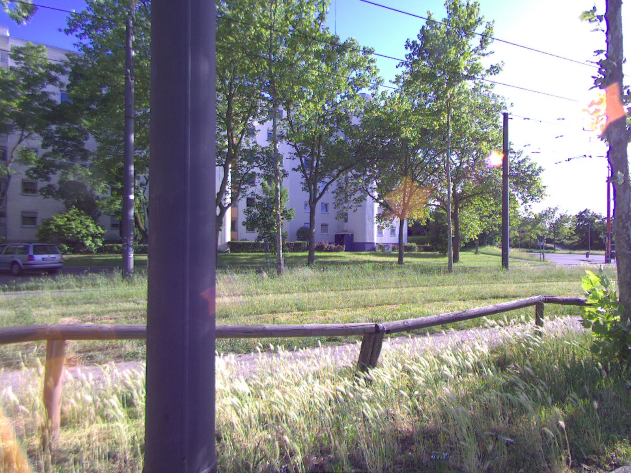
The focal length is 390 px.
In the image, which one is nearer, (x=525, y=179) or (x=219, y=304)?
(x=219, y=304)

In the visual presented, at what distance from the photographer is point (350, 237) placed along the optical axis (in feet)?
172

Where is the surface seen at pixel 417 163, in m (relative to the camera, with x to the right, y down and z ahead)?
(8.85, -6.10, 33.37)

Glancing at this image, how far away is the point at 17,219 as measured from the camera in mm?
35797

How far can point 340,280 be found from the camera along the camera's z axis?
1283 cm

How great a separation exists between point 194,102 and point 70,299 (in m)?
9.06

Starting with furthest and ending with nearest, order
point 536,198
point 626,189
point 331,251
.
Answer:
point 331,251, point 536,198, point 626,189

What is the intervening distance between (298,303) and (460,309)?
10.9 ft

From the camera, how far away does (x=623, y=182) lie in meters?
4.12

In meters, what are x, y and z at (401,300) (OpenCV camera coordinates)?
(2.08, 1.47, 9.22)

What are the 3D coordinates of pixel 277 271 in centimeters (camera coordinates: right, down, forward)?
(-146, 131, 1497)

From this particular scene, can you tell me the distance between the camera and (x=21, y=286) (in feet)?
37.6

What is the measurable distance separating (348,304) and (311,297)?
0.85m

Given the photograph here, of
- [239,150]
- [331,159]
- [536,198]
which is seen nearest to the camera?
[239,150]

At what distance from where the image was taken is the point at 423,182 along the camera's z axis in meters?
37.2

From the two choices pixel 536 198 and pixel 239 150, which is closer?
pixel 239 150

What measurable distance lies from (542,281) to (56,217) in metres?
35.6

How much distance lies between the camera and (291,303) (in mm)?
8426

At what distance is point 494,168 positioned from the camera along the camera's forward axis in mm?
28279

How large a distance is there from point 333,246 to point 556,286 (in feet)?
118

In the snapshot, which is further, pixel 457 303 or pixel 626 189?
pixel 457 303

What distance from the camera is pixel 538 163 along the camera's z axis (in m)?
30.9

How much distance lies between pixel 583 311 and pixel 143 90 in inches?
197
